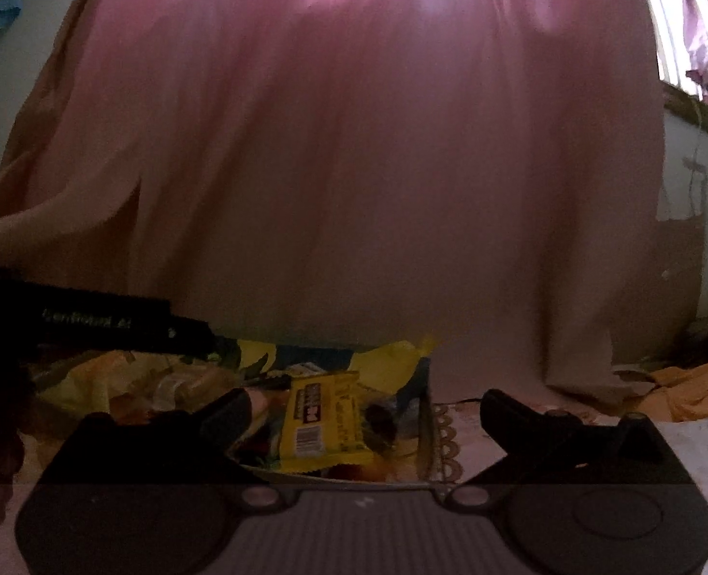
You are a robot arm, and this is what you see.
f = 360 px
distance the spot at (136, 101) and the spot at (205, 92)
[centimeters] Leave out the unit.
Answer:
12.6
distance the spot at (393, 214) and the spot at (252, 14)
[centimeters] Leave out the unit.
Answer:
36.0
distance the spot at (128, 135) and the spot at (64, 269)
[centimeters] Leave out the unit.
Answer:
19.8
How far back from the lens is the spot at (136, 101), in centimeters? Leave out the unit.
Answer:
39.2
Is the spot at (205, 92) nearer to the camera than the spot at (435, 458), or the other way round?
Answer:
spot at (435, 458)
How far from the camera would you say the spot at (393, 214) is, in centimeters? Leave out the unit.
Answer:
43.1
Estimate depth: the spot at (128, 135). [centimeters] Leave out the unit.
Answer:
38.6
